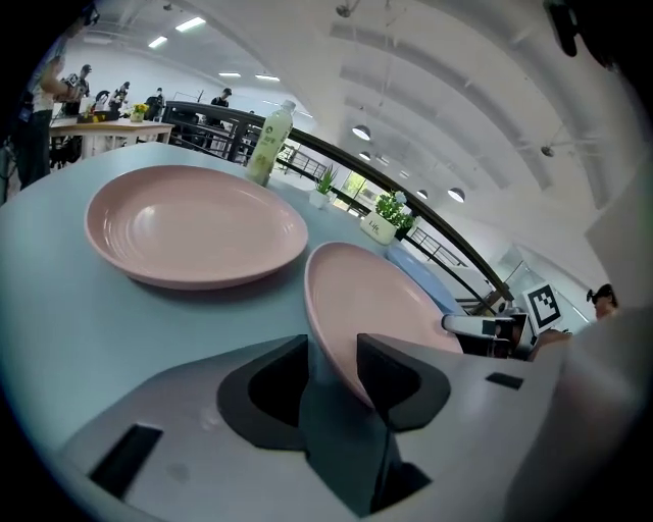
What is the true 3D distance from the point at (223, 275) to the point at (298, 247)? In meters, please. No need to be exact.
0.09 meters
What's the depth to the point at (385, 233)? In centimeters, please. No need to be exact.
50 centimeters
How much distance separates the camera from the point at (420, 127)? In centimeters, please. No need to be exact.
309 centimeters
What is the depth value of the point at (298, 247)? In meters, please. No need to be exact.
0.16 meters
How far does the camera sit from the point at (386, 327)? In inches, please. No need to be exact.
6 inches
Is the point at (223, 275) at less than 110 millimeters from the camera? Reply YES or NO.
YES
